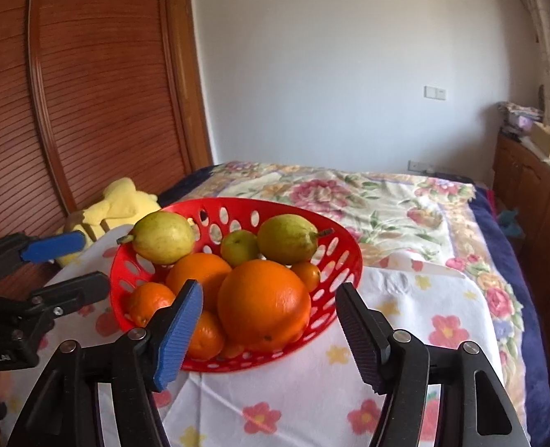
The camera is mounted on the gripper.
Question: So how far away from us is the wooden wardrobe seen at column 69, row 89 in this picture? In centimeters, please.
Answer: The camera is 57.2 centimeters from the wooden wardrobe seen at column 69, row 89.

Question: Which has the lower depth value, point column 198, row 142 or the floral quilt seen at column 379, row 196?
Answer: I'd say the floral quilt seen at column 379, row 196.

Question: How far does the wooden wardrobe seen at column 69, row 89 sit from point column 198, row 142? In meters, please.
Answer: Looks like 1.567 meters.

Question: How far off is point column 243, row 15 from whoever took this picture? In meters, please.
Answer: Looks like 1.537 meters.

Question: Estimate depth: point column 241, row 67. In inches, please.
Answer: 71.4 inches or so.

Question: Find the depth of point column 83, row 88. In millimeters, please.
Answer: The camera is 626 millimeters from point column 83, row 88.

